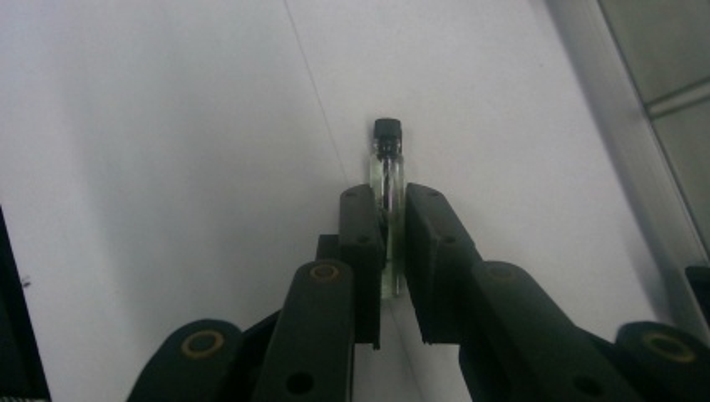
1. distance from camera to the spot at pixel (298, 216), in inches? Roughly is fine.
approx. 4 in
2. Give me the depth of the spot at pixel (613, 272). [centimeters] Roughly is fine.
approx. 11 cm
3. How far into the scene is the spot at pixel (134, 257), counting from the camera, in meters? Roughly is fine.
approx. 0.11 m
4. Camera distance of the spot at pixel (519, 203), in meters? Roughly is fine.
approx. 0.11 m
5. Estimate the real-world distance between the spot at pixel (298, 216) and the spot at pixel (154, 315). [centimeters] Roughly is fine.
approx. 5 cm
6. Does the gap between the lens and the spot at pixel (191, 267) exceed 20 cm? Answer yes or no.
no
